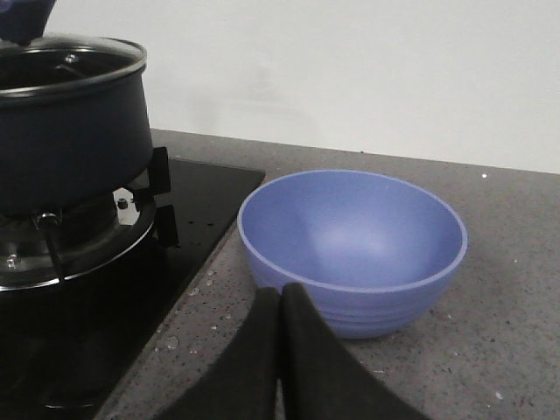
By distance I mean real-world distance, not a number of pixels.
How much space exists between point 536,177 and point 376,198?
282mm

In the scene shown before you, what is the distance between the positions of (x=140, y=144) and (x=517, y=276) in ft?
1.053

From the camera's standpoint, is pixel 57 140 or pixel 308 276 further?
pixel 308 276

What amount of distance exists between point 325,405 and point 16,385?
10.12 inches

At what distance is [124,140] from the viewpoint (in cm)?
32.0

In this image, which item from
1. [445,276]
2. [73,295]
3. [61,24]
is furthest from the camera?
[61,24]

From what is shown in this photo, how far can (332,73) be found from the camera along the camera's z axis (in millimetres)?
552

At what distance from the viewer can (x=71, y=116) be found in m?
0.280

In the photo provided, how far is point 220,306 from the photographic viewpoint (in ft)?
1.033

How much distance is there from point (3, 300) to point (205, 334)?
147 mm

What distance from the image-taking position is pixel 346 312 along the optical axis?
23.2cm

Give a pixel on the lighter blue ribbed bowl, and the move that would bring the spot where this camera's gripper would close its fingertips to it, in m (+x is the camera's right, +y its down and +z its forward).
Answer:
(352, 248), offset (0.055, 0.007, 0.232)

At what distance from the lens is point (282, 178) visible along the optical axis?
1.090ft

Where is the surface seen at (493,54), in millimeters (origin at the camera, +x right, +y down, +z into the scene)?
(242, -169, 499)

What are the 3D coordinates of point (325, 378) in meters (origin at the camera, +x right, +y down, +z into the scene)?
(0.007, 0.029, 0.071)

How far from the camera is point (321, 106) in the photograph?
1.891ft

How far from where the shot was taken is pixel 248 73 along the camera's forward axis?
577 millimetres

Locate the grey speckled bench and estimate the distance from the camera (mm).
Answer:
(507,351), 283 mm

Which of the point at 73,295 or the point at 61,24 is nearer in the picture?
the point at 73,295
